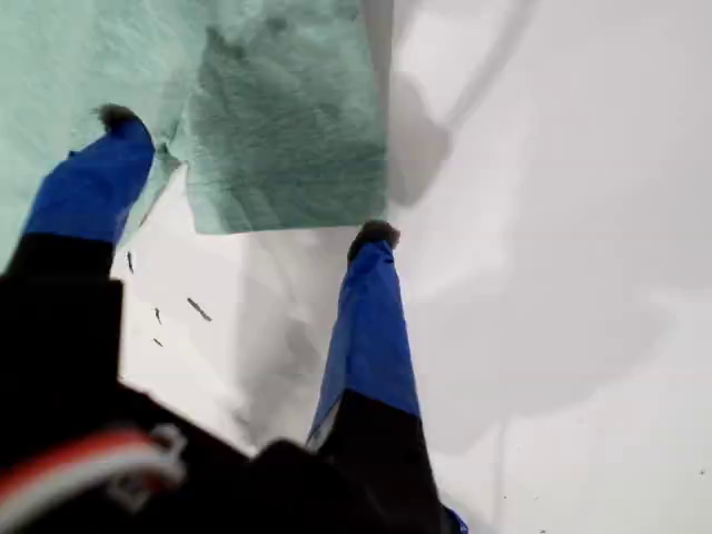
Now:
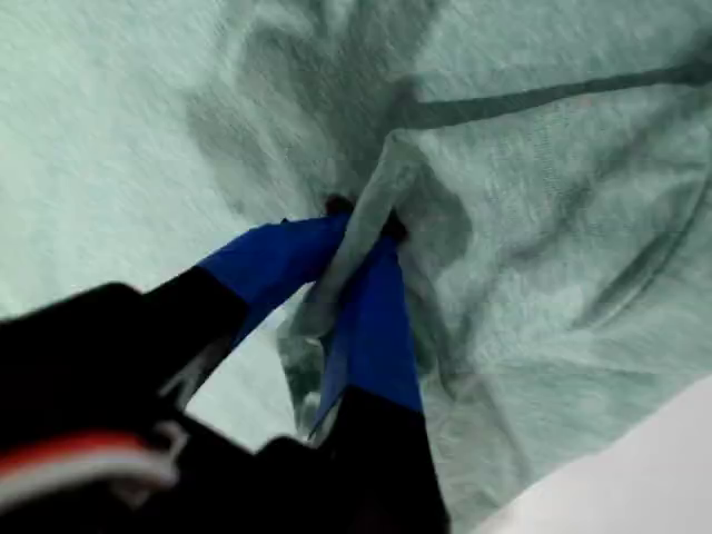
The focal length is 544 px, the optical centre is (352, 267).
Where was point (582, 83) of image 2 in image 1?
out of view
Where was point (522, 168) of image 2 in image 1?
out of view
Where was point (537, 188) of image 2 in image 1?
out of view
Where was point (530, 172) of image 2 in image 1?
out of view
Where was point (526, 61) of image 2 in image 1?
out of view
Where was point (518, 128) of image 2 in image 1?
out of view
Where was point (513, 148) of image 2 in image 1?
out of view
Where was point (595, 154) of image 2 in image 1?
out of view
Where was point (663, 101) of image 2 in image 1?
out of view
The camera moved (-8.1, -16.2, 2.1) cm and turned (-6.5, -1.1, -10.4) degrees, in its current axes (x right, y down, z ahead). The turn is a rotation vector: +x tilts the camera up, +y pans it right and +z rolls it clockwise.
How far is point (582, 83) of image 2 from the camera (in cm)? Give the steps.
Same point in image 1: out of view, so can't triangulate
Depth by eye ≈ 12.5 cm
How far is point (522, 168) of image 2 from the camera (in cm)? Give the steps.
Same point in image 1: out of view, so can't triangulate
Depth by eye ≈ 13.0 cm
